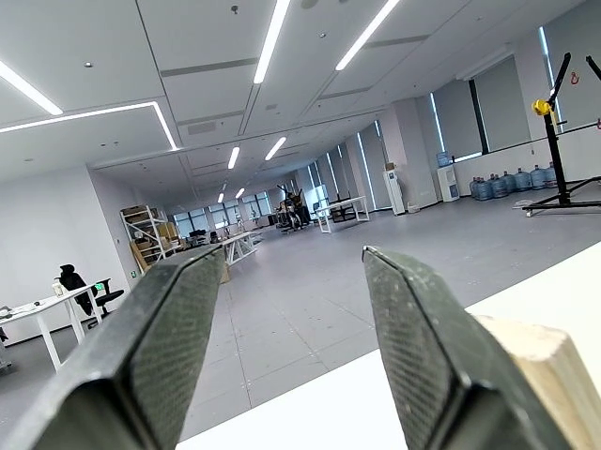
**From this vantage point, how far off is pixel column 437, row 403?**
Roughly 5.5 centimetres

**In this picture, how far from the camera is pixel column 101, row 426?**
Roughly 4.9 centimetres

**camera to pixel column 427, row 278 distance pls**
Roughly 6.9 centimetres

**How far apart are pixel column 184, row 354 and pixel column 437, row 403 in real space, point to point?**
Roughly 5.6 centimetres

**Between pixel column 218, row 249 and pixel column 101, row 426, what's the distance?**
Roughly 5.4 centimetres

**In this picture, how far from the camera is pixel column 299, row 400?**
Roughly 44.7 centimetres

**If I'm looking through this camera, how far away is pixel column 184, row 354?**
Roughly 6.9 centimetres

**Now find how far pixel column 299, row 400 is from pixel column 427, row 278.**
Roughly 45.0 centimetres

